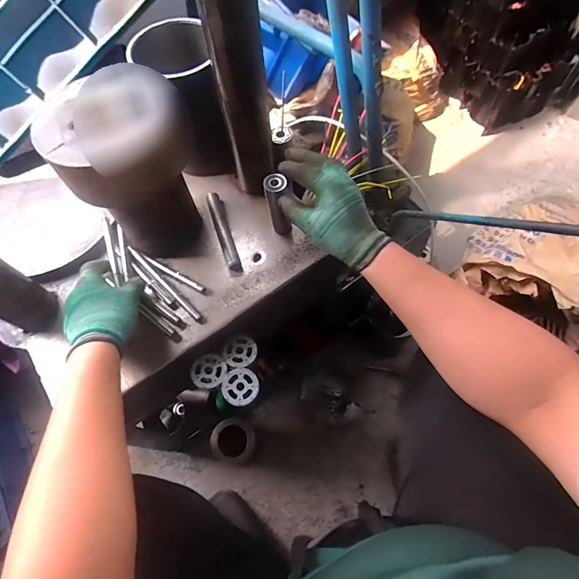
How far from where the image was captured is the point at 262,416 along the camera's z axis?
0.89 metres

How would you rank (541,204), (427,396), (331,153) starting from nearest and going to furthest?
(427,396), (331,153), (541,204)

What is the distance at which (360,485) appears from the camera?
0.82m

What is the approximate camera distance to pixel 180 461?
86.3cm

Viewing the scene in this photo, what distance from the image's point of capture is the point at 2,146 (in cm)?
60.9

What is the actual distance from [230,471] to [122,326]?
55.4 centimetres

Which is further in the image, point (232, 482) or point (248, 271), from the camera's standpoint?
point (232, 482)

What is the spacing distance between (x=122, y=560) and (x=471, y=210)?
3.939 ft

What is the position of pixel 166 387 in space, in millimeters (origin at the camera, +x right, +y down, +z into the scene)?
(-290, 231, 883)

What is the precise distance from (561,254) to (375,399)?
0.51 metres

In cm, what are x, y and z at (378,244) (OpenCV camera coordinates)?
(10.7, -5.4, 45.0)

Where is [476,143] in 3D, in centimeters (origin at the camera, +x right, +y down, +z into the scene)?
(65.5, -50.9, 131.4)

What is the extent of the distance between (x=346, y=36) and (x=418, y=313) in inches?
15.59

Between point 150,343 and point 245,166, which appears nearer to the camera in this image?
point 150,343

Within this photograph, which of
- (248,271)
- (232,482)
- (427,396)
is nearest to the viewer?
(427,396)

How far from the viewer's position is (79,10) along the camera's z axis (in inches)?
22.05

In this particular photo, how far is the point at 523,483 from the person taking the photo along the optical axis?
1.426ft

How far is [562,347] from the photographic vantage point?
14.74 inches

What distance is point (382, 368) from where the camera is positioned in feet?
2.97

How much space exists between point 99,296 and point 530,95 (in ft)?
4.54

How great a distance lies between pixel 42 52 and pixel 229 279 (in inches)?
17.62

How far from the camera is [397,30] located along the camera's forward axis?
4.126ft

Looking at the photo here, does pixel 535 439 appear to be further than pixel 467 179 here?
No
